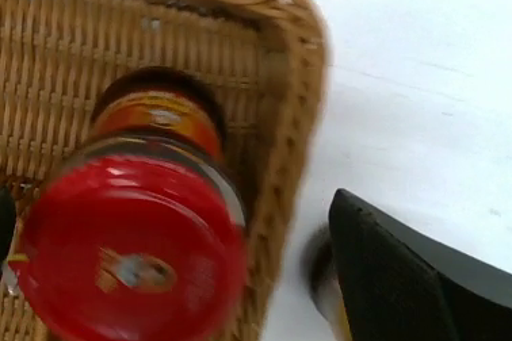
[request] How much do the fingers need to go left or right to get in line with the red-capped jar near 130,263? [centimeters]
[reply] 1.0 centimetres left
